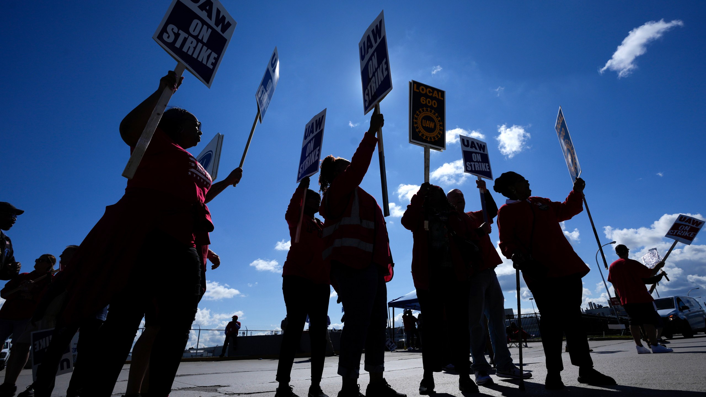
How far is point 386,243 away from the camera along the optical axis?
2877 millimetres

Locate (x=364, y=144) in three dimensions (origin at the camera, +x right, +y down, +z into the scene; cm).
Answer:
(8, -38, 269)

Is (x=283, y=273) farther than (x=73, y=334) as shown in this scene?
Yes

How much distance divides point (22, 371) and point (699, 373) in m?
11.5

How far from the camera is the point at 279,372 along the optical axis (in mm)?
3271

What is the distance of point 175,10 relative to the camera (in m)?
2.92

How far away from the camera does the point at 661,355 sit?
18.4 feet

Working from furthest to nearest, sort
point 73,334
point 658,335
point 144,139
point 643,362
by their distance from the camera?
point 658,335, point 643,362, point 73,334, point 144,139

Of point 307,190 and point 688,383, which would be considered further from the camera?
point 307,190

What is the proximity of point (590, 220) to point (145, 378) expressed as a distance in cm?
578

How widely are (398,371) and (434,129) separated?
11.4ft

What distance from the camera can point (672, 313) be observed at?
1391 centimetres

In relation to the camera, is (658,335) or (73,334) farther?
(658,335)

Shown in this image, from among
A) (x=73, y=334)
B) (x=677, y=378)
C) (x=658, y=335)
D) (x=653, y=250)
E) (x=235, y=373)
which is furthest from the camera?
(x=653, y=250)

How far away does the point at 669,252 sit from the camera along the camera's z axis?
367 inches

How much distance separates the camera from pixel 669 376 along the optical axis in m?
3.17

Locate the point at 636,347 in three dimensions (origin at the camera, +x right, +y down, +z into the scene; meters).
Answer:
(5.55, 2.92, 7.45)

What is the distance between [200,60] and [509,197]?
3203mm

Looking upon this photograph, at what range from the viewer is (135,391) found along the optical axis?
2.39 metres

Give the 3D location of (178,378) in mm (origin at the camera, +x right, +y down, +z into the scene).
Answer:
(-2526, 2610, 5512)

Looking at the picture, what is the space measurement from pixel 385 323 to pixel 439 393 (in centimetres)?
94

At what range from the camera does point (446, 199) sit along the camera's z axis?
400 cm

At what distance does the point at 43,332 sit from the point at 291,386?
1992 millimetres
